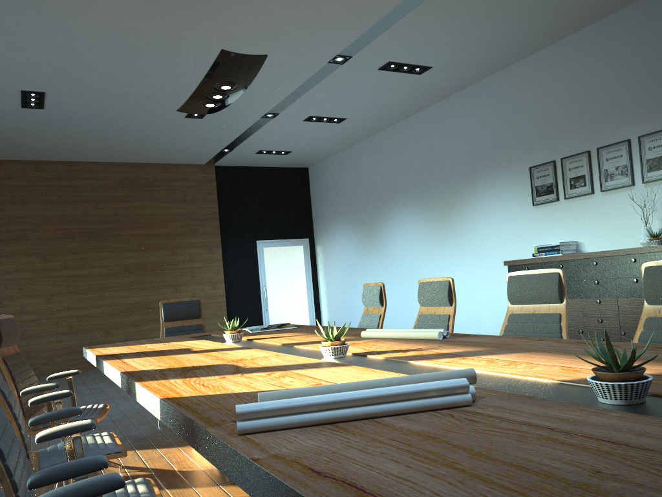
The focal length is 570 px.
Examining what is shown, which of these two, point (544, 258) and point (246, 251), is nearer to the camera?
point (544, 258)

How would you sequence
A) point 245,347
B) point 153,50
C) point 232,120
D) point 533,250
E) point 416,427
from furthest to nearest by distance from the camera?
point 232,120
point 533,250
point 153,50
point 245,347
point 416,427

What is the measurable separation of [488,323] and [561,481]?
286 inches

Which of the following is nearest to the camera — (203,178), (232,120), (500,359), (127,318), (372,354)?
(500,359)

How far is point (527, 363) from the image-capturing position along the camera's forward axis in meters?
2.06

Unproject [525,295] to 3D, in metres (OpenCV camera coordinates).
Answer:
(1.18, 0.12, 3.49)

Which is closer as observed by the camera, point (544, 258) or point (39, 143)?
point (544, 258)

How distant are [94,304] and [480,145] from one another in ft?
23.4

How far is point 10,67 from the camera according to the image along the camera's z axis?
239 inches

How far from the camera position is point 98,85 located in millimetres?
6784

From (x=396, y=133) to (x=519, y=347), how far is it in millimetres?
7544

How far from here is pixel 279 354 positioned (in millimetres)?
3010

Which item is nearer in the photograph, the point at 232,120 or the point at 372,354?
the point at 372,354

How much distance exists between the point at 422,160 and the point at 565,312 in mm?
6039

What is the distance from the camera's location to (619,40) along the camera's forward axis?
596 centimetres

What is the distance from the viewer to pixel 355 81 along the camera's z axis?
7401 mm

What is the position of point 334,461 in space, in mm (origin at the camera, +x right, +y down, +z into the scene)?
(7, 364, 1116)

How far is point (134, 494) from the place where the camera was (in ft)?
7.02

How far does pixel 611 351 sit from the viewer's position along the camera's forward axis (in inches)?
54.4

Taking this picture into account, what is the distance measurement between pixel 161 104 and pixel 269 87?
1.52 meters

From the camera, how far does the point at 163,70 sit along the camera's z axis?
6.49 meters

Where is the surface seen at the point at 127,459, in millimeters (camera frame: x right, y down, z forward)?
(-1473, 1338, 4150)

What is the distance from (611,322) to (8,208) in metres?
9.32
